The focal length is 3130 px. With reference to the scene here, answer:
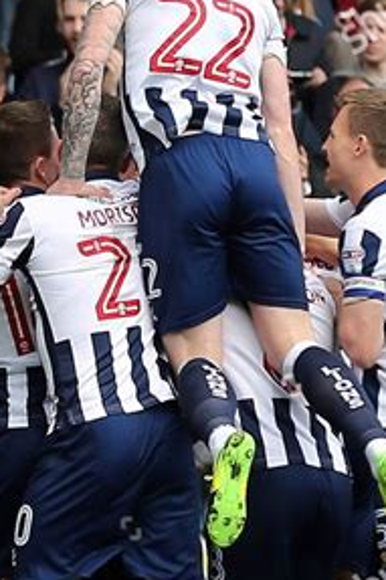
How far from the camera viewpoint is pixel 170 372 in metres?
10.1

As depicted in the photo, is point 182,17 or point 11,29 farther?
point 11,29

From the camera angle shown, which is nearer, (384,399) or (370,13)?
(384,399)

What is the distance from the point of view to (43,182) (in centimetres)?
1043

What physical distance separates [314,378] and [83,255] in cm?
86

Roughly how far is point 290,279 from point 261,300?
115mm

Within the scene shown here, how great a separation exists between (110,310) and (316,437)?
859 millimetres

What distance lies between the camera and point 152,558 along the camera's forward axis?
396 inches

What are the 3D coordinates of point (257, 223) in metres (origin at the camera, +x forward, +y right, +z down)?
(10.15, 0.21, -0.22)

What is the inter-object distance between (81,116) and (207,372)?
36.6 inches

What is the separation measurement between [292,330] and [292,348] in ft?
0.36

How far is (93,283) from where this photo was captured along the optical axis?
394 inches

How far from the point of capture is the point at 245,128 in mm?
10264

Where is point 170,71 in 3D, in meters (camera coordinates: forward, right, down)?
(10.17, -0.07, -0.71)

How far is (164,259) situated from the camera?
10047mm

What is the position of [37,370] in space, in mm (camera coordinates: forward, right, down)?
(10380, -516, 268)

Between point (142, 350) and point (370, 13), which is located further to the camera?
point (370, 13)

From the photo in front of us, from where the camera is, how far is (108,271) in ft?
33.0

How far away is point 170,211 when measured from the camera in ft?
33.1

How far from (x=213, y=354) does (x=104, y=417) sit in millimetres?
409

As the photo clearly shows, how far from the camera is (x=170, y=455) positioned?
33.1ft
